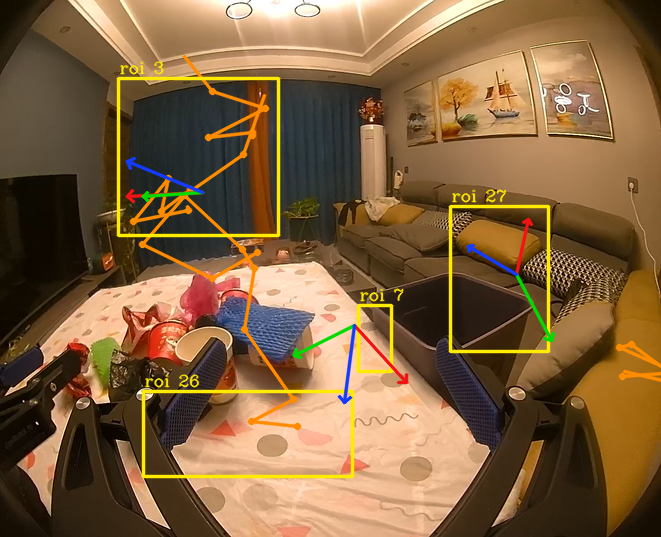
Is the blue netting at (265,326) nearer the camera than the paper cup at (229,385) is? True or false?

false

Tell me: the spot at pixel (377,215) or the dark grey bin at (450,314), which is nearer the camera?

the dark grey bin at (450,314)

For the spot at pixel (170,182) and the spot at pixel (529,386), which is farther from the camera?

the spot at pixel (170,182)

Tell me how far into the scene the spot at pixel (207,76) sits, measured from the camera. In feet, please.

7.3 feet

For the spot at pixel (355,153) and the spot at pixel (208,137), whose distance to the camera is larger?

the spot at pixel (355,153)

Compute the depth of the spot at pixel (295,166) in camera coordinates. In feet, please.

10.5 feet

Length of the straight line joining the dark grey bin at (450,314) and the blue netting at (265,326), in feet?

1.3 feet

